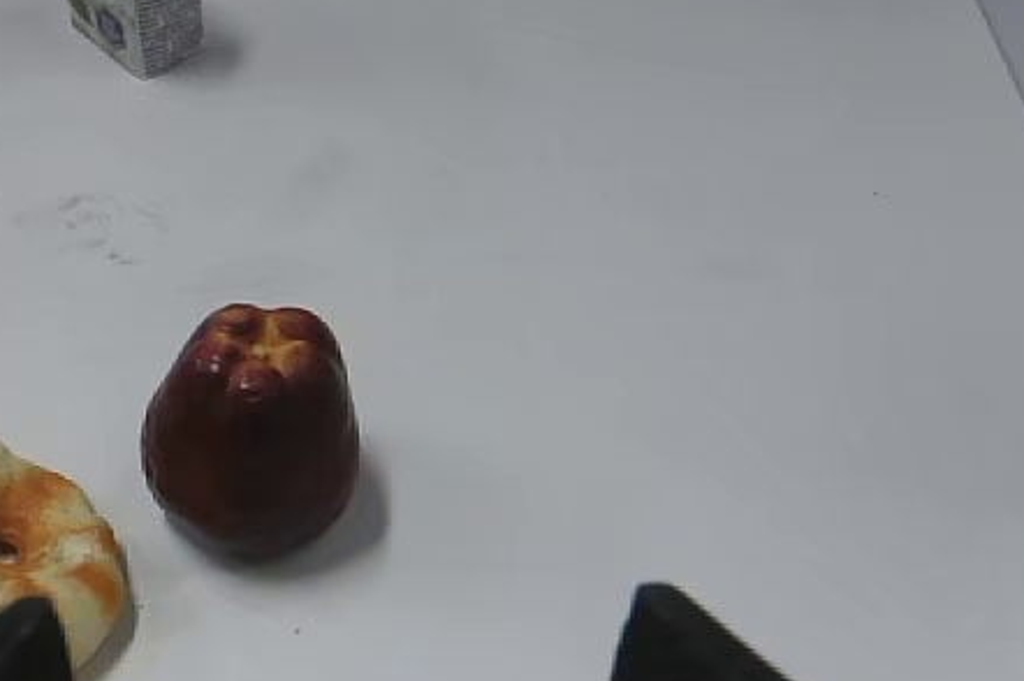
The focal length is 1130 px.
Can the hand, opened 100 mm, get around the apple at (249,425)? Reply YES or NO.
YES

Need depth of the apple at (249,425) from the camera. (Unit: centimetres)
I'd say 33.5 cm.

